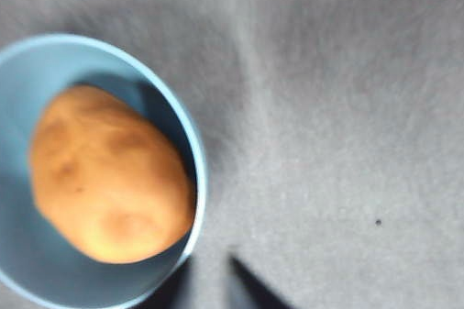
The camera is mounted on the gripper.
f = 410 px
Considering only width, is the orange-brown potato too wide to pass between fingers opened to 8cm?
No
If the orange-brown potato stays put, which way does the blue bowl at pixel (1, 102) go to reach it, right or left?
Right
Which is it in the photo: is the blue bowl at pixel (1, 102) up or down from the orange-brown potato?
Up
